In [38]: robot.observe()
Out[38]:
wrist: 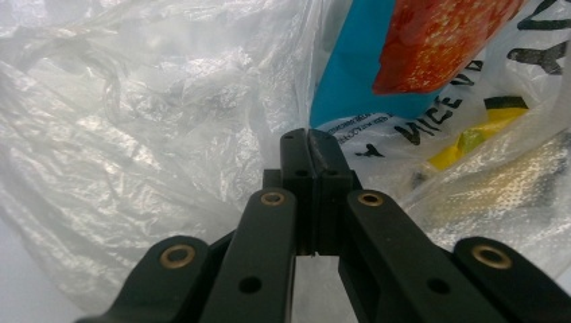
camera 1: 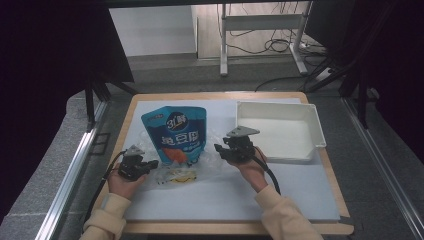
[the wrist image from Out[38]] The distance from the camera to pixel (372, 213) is 0.070 m.
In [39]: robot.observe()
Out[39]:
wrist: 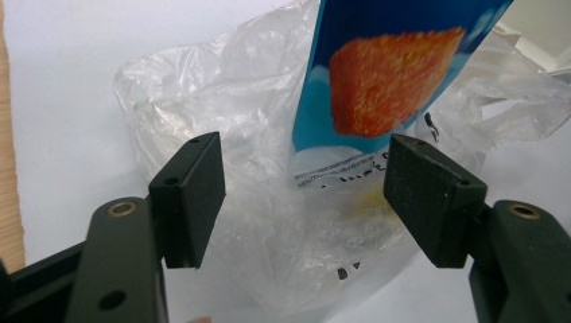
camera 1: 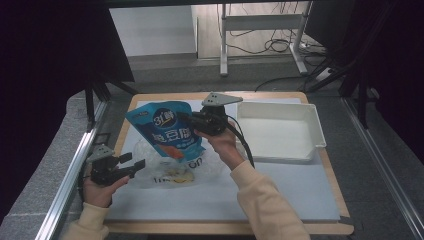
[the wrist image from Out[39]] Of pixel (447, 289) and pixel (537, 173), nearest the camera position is pixel (447, 289).
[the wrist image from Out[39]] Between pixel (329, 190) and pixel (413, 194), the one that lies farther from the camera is pixel (329, 190).
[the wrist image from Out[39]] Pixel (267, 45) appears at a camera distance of 0.245 m.
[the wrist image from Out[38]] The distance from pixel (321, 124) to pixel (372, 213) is 0.064 m.
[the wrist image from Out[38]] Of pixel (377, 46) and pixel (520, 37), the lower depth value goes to pixel (377, 46).
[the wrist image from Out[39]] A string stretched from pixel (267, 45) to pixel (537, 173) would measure 0.300 m.
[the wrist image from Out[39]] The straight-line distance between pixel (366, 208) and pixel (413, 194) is 0.137 m.
